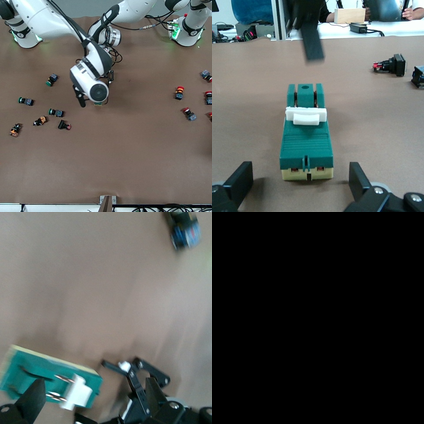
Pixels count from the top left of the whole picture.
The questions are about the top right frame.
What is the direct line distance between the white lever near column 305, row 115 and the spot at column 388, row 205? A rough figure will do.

Roughly 9cm

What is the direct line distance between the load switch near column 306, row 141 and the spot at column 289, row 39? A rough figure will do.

Roughly 62cm

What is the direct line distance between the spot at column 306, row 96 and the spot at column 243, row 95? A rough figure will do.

Roughly 15cm

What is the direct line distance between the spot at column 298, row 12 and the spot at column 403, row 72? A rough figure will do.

Roughly 26cm

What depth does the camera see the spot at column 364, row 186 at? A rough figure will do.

Roughly 11cm

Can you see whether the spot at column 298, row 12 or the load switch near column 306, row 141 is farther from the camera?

The spot at column 298, row 12

